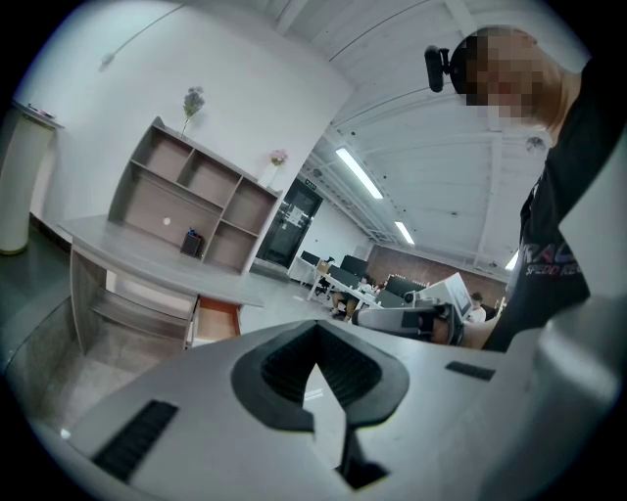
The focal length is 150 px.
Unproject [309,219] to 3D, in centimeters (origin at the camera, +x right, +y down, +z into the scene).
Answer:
(-12.0, -66.2, 304.2)

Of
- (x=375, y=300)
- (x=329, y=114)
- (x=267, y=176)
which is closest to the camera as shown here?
(x=267, y=176)

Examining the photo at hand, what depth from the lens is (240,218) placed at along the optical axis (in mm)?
606

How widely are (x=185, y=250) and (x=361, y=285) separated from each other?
5.907 feet

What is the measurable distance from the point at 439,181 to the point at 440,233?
1.365 meters

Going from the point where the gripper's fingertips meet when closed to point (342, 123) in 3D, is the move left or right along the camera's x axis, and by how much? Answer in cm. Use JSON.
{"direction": "right", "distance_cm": 26.8}

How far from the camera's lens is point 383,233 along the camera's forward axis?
3.375 m

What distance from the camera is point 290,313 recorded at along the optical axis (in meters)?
1.635

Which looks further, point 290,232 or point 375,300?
point 290,232

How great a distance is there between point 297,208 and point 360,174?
1.653m

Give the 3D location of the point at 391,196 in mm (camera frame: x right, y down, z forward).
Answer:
(1166, -844, 2044)

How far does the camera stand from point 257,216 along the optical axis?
64.2 cm

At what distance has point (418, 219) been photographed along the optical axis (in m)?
2.235

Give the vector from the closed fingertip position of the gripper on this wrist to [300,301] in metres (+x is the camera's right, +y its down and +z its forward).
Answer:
(-0.228, 0.712, 2.061)

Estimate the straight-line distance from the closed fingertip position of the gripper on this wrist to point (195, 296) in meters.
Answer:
0.416

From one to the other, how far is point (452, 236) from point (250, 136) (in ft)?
10.147

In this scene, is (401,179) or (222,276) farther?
(401,179)

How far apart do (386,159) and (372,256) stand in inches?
120.45

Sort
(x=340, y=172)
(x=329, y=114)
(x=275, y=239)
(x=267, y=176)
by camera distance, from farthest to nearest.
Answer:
(x=275, y=239)
(x=340, y=172)
(x=329, y=114)
(x=267, y=176)

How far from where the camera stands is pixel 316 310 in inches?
82.11

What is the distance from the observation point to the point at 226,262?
24.14 inches

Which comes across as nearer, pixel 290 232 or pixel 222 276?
pixel 222 276

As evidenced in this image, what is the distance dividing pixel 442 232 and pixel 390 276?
1.660 meters

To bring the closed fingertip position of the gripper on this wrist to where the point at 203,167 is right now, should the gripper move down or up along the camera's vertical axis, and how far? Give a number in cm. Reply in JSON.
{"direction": "up", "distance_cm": 39.2}

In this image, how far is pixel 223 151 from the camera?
1.668 ft

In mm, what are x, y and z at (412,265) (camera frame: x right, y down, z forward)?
(2423, 354, 3279)

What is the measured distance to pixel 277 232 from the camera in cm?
279.8
